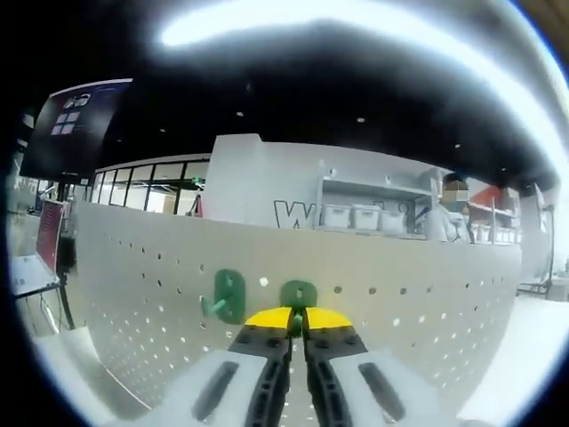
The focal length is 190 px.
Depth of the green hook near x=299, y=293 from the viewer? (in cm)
Looks like 12.1 cm.

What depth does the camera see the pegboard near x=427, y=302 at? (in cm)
11.1 cm from the camera.

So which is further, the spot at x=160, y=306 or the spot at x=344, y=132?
I think the spot at x=344, y=132.

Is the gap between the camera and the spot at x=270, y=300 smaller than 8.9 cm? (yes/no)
no

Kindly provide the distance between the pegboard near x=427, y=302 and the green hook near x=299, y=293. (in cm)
Looks like 10.4 cm.

